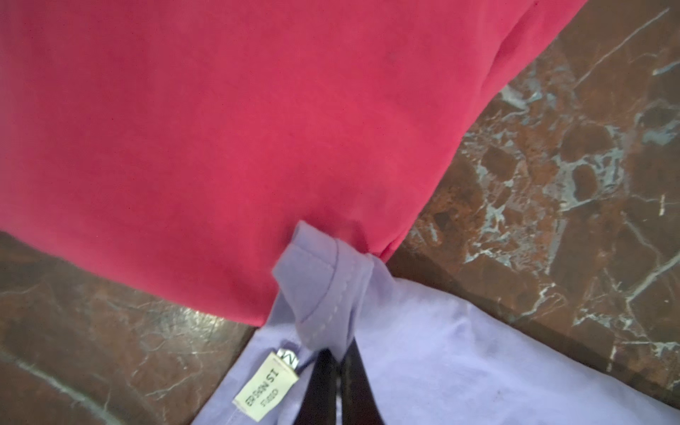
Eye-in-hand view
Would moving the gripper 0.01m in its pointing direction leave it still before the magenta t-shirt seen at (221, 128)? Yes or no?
Yes

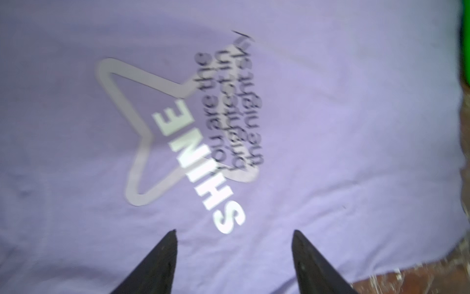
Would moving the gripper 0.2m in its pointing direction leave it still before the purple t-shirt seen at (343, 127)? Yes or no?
No

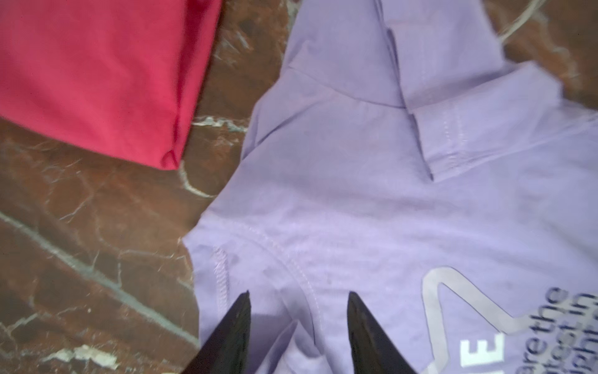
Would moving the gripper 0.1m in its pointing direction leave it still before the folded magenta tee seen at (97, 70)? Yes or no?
No

